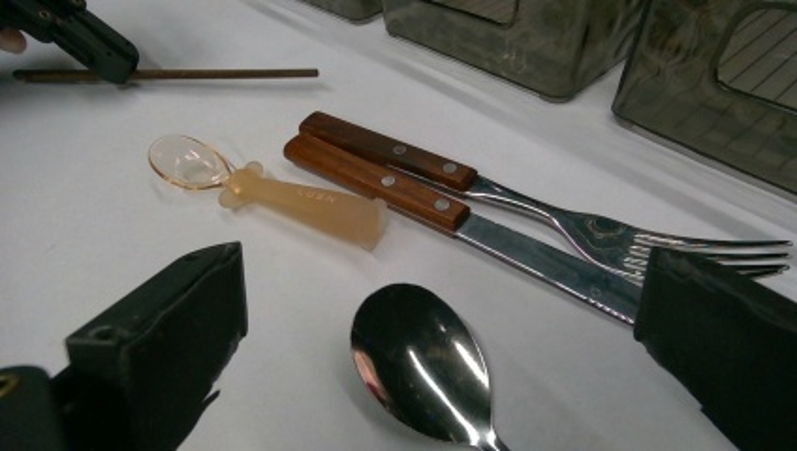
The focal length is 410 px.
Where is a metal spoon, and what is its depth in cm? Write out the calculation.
Position in the image: (423, 363)
Edges: (387, 409), (477, 344)
Span in pixels = sqrt((477 - 387)^2 + (409 - 344)^2) = 111 px
Real span ≈ 3.3 cm
Depth = focal length * real span / span in pixels = 410 * 3.3 / 111 = 12.2 cm
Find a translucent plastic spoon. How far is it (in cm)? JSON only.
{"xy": [303, 200], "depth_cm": 17.1}
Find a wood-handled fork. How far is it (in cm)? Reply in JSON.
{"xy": [604, 233], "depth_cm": 15.1}
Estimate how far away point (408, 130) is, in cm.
21.1
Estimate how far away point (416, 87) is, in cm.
23.6
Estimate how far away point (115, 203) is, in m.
0.205
